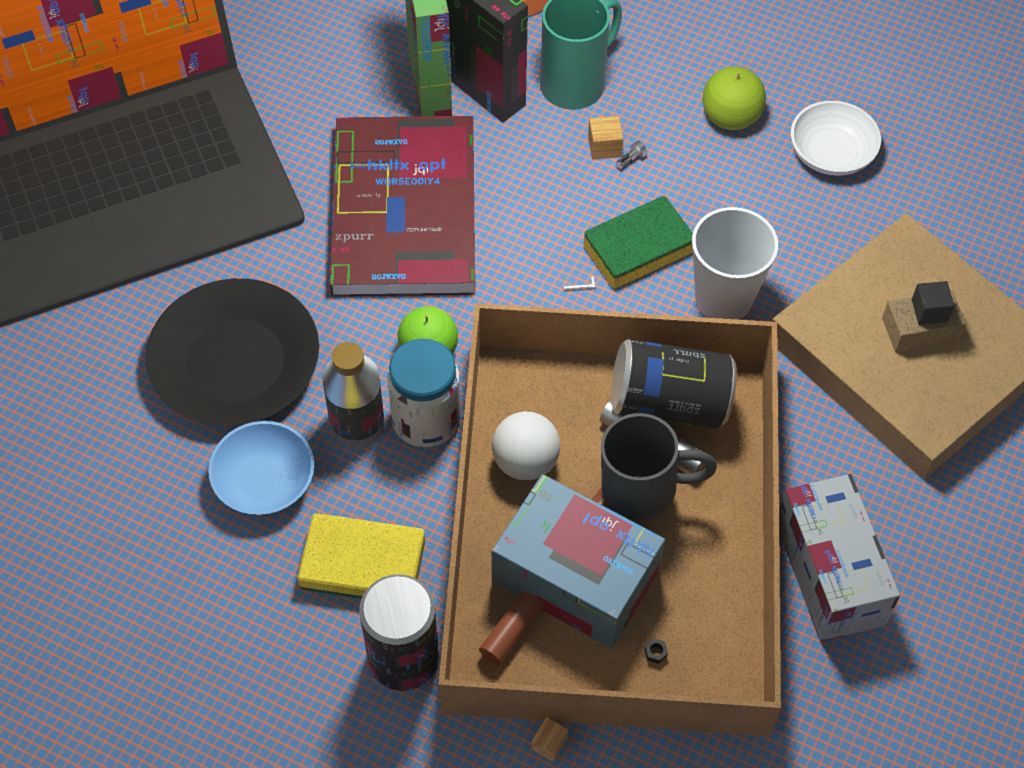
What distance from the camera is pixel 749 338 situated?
5.701 feet

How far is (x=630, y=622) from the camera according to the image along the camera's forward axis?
1.632 metres

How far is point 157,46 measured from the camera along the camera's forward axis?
1893mm

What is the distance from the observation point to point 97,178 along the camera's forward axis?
187.9cm

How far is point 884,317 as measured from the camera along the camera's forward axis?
68.92 inches

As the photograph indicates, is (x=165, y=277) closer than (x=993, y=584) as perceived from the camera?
No

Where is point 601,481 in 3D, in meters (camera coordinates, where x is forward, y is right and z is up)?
(1.670, 0.086, -0.094)

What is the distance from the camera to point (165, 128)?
6.277 feet

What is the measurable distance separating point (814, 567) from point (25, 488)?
0.766 m

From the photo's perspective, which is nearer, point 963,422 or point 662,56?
point 963,422

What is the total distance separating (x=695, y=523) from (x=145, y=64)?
78.8 centimetres

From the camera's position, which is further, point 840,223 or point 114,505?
point 840,223

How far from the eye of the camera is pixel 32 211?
1.856 m

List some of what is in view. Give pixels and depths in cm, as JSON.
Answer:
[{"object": "nut", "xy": [656, 657], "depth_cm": 160.4}, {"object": "laptop", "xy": [124, 148], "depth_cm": 189.9}]

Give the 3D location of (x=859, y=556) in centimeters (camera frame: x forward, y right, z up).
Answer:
(159.3, 31.9, -15.8)

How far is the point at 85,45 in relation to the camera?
1853 mm

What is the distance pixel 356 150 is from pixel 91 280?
0.316m

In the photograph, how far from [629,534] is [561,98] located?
57.0cm
